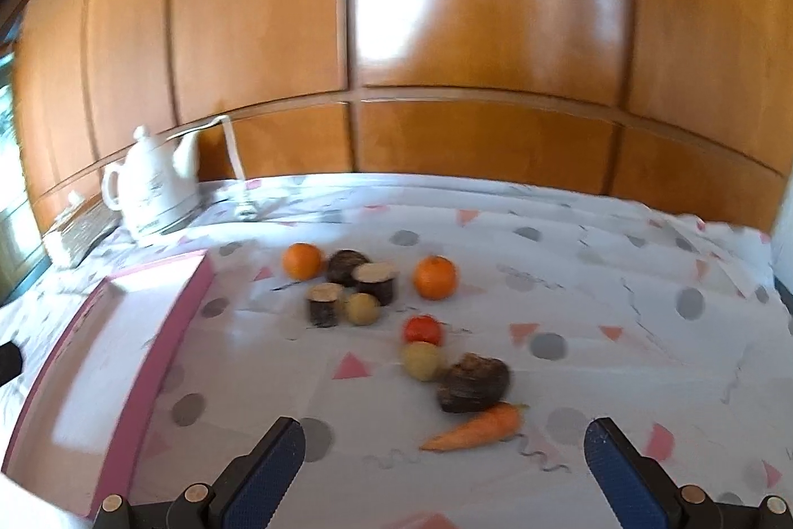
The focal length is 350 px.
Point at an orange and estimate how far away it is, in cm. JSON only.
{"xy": [434, 273], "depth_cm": 29.5}
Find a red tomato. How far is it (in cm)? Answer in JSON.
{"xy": [427, 329], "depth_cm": 25.2}
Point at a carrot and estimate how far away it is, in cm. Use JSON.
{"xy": [499, 421], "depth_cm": 19.6}
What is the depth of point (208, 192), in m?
0.498
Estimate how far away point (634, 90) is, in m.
0.356
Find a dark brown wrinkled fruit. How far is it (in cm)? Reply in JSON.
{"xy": [477, 383], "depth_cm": 20.5}
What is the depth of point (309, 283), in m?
0.319
